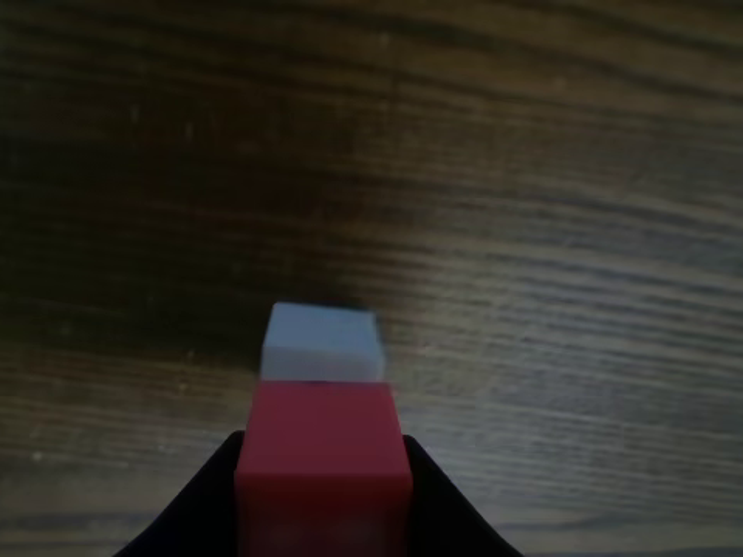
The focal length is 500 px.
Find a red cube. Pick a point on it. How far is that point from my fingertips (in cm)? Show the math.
Where the fingertips would meet: at (316, 465), depth ≈ 9.6 cm
Red cube: at (324, 478), depth ≈ 7.3 cm
Ahead = object depth − fingertip depth = 7.3 − 9.6 = -2.3 cm
Right of the fingertips ≈ 0.1 cm
Down from the fingertips ≈ -0.7 cm
Total distance = √(ahead² + right² + down²) = √((-2.3)² + 0.1² + (-0.7)²) = 2.4 cm
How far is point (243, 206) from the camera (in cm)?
12.3
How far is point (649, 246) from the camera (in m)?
0.126
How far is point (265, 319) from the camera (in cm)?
13.1
